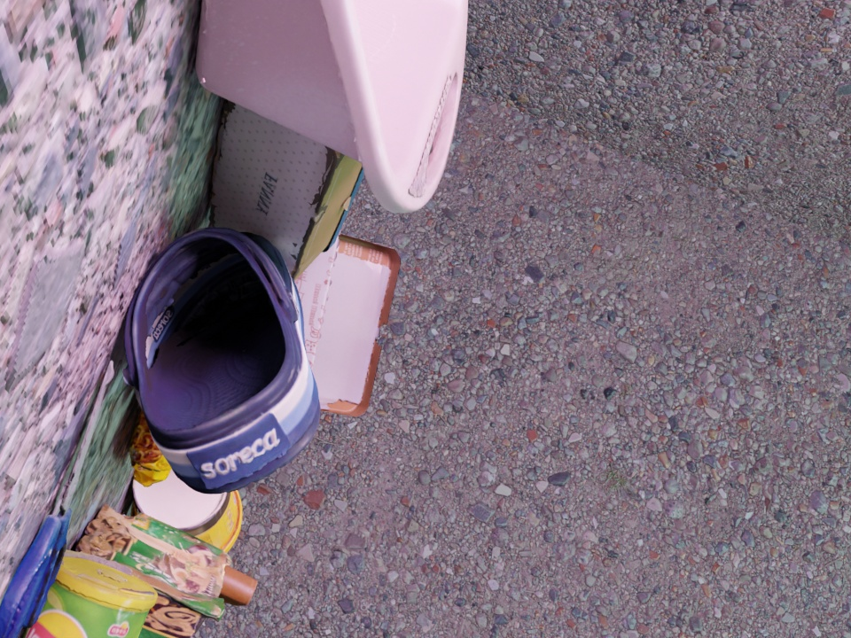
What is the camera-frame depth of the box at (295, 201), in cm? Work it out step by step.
Edges: (217, 144), (349, 206)
Actual size across the line of sight ≈ 9.8 cm
Apparent size = √((349 − 217)² + (206 − 144)²) = 146 px
Focal length ≈ 810 px
Distance = focal length × actual size ÷ apparent size = 810 × 9.8 ÷ 146 = 54.4 cm
